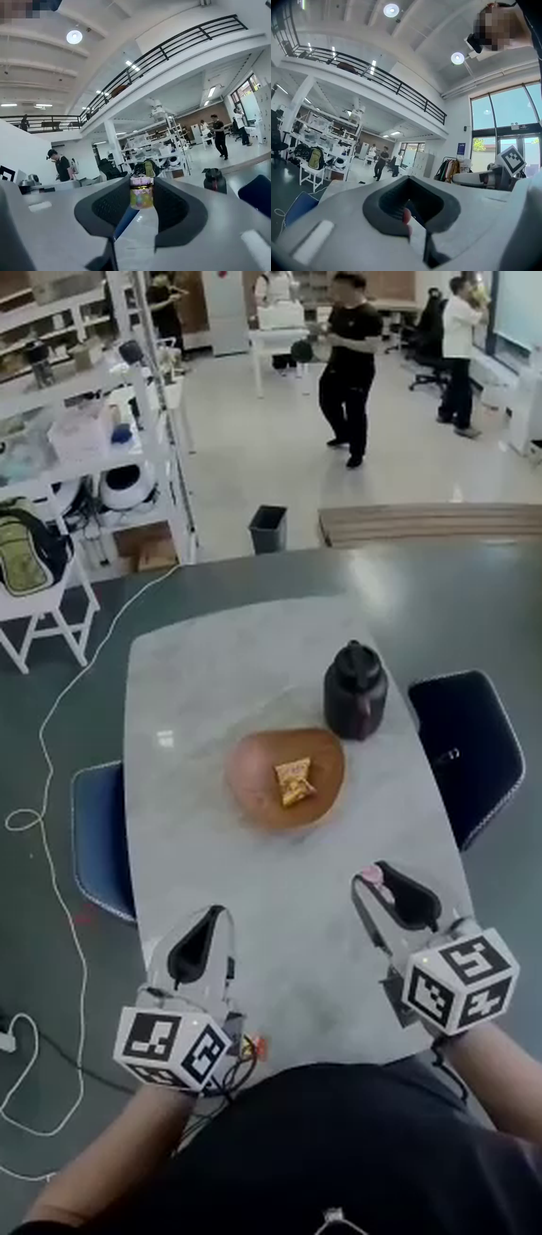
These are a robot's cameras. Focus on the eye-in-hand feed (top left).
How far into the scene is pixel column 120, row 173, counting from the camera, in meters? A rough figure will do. 2.68 meters
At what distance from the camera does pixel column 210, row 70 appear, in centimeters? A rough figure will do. 179 centimeters
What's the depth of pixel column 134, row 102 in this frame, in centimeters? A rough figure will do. 240 centimeters
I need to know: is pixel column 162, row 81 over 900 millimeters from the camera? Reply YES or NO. YES
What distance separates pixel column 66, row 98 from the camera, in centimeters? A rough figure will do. 595 centimeters
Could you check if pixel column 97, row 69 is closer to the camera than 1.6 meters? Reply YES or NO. NO
